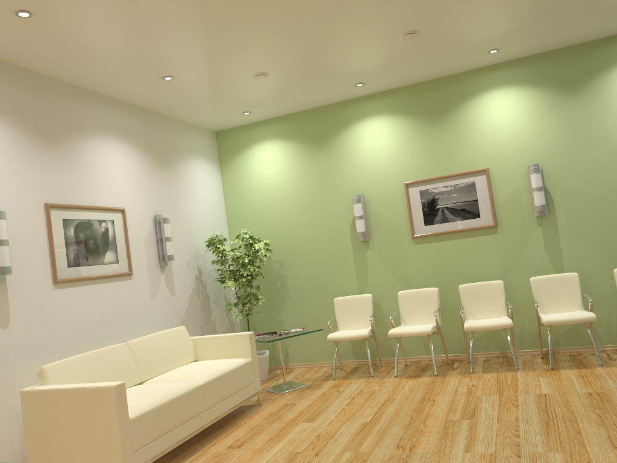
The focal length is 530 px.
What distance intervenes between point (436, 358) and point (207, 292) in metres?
2.93

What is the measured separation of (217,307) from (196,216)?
120 cm

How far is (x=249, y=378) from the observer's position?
528 centimetres

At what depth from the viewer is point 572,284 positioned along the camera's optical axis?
5743 mm

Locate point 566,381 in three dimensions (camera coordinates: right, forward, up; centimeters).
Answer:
(233, 483, -135)

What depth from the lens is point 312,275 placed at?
6999 mm

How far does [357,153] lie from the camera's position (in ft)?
22.2

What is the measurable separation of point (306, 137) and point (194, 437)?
3970mm

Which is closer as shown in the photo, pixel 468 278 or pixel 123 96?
pixel 123 96

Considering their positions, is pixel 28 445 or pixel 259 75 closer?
pixel 28 445

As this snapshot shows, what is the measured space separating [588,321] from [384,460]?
282cm

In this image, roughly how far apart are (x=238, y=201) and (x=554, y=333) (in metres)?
4.27

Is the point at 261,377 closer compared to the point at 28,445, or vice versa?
the point at 28,445

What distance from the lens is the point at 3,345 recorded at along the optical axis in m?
4.03

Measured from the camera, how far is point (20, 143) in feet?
14.5

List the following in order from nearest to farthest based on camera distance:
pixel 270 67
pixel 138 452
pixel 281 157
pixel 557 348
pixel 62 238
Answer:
pixel 138 452
pixel 62 238
pixel 270 67
pixel 557 348
pixel 281 157

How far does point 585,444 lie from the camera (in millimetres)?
3403

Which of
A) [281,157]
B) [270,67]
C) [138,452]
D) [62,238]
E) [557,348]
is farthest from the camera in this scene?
[281,157]

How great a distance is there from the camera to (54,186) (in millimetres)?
4700

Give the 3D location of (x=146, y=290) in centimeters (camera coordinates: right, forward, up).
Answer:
(-172, 565, -62)

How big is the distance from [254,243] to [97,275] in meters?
2.21

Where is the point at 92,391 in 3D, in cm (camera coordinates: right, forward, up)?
(-147, 365, -109)

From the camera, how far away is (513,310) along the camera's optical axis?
6.12 metres
